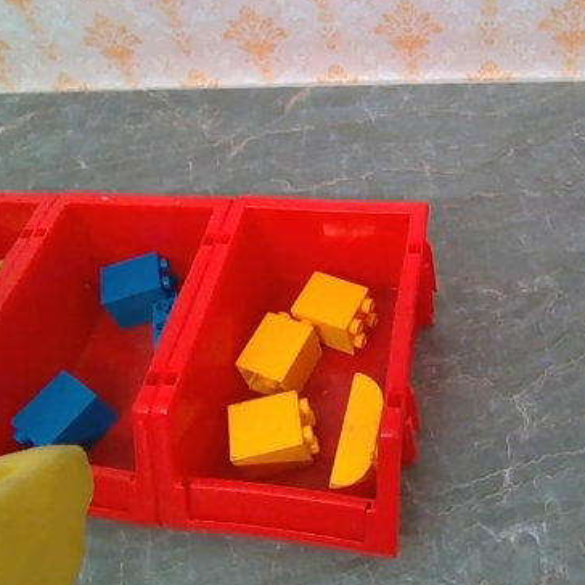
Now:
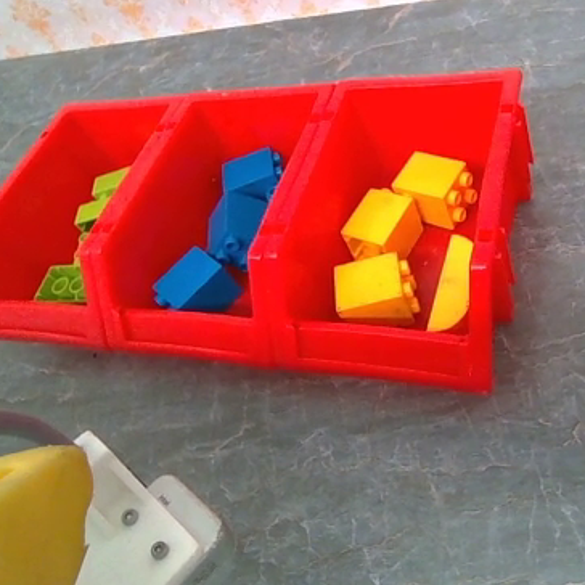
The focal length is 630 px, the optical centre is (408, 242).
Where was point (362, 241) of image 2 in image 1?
[258, 375]
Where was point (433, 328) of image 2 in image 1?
[336, 483]
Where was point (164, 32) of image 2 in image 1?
[29, 86]
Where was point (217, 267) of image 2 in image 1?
[92, 397]
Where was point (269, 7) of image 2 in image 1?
[153, 72]
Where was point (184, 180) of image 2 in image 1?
[53, 293]
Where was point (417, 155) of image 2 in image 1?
[317, 275]
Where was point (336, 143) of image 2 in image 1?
[233, 269]
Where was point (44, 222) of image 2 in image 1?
out of view
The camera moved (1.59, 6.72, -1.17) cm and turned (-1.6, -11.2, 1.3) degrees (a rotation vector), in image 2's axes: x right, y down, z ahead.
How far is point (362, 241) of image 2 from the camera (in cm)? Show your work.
Match in image 1: (258, 375)
Lens distortion: small
Corrected for the turn = (258, 375) rotated by (1.6, 11.2, -1.3) degrees = (387, 355)
Disparity in y = 355 - 241 = 114 px
Pixels from centre = 355 - 242 = 113 px
Depth = (focal length * move down - pixels from centre * move ahead) / disparity = (630 * 6.72 - 113 * (-1.17)) / 114 = (4233.6 - (-132.21)) / 114 = 4365.81 / 114 = 38.3 cm
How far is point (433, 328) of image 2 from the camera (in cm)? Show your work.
Match in image 1: (336, 483)
Lens distortion: small
Corrected for the turn = (336, 483) rotated by (1.6, 11.2, -1.3) degrees = (465, 463)
Disparity in y = 463 - 328 = 135 px
Pixels from centre = 463 - 242 = 221 px
Depth = (focal length * move down - pixels from centre * move ahead) / disparity = (630 * 6.72 - 221 * (-1.17)) / 135 = (4233.6 - (-258.57)) / 135 = 4492.17 / 135 = 33.3 cm
